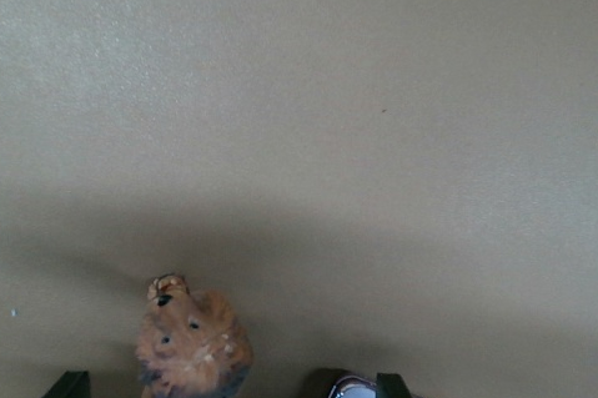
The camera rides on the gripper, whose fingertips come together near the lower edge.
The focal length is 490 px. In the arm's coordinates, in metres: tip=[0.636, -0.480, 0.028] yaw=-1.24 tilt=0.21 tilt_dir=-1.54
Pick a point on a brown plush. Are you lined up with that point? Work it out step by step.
Brown plush: at (192, 351)
Spot straight below the gripper: (234, 384)
Error right in the picture ~ -0.014 m
Error up in the picture ~ 0.024 m
Picture right, in the arm's axes = (cos(yaw), sin(yaw)) = (cos(-1.24), sin(-1.24)) = (0.325, -0.946)
Picture up, in the arm's axes = (-sin(yaw), cos(yaw)) = (0.946, 0.325)
Move = error right * picture right + error up * picture up = -0.014 * (0.325, -0.946) + 0.024 * (0.946, 0.325) = (0.018, 0.021) m
New position = tip + move = (0.636, -0.480) + (0.018, 0.021) = (0.654, -0.459) m
Distance to move = sqrt(0.018**2 + 0.021**2) = 0.028 m
Lined up (within 0.02 m)? 0.028 >= 0.02, so no
